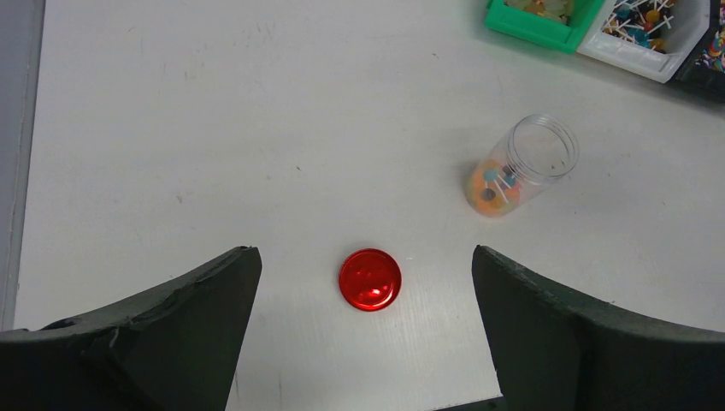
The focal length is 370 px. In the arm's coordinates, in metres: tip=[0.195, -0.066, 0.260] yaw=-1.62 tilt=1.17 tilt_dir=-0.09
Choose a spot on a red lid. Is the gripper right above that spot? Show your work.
Red lid: pixel (371, 280)
Going straight down, the gripper lands at: (345, 293)
Offset right in the picture: about 0.025 m
Offset up in the picture: about 0.014 m
Picture right, in the arm's axes = (cos(yaw), sin(yaw)) = (cos(-1.62), sin(-1.62)) = (-0.049, -0.999)
Picture up, in the arm's axes = (-sin(yaw), cos(yaw)) = (0.999, -0.049)
Move = offset right * picture right + offset up * picture up = 0.025 * (-0.049, -0.999) + 0.014 * (0.999, -0.049) = (0.013, -0.026) m
Target = tip + move = (0.195, -0.066) + (0.013, -0.026) = (0.208, -0.092) m
Length of the move = sqrt(0.013^2 + (-0.026)^2) = 0.029 m
Lined up (within 0.02 m)? 0.029 >= 0.02, so no
